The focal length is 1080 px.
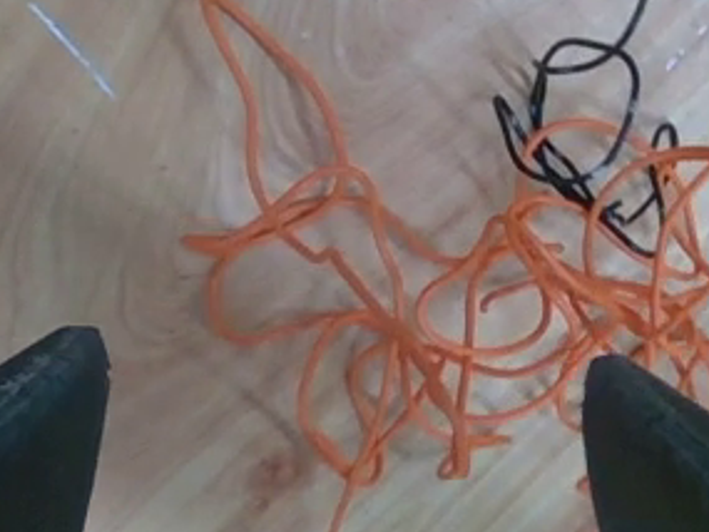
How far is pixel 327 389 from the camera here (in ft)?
0.79

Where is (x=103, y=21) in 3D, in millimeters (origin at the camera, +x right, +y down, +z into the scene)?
(-47, -46, 200)

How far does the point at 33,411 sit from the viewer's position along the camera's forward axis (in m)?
0.12

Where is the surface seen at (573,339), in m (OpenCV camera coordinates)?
(0.051, 0.017, 0.252)

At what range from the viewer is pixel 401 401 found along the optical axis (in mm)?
246

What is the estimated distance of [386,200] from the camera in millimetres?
228

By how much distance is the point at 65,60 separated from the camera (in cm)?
20.1

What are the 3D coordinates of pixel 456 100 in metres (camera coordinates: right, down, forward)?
(0.021, -0.035, 0.224)

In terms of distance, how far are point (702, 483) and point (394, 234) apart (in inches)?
5.31

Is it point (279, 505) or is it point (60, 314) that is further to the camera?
point (279, 505)

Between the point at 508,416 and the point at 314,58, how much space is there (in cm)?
9.8

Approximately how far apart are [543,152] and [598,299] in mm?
39

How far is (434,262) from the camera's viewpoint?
23.6 cm

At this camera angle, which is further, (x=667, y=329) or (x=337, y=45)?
(x=667, y=329)

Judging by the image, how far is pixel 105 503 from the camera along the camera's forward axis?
0.775 ft

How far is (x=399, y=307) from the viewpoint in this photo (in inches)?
9.34

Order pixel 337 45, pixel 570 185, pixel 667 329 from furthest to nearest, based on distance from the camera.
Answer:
pixel 667 329
pixel 570 185
pixel 337 45

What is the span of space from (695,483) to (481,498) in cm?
16.3

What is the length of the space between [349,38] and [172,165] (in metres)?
0.04

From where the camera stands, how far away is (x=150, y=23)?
0.20 m

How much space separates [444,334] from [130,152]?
0.265 ft

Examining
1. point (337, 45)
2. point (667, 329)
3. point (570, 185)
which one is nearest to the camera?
point (337, 45)
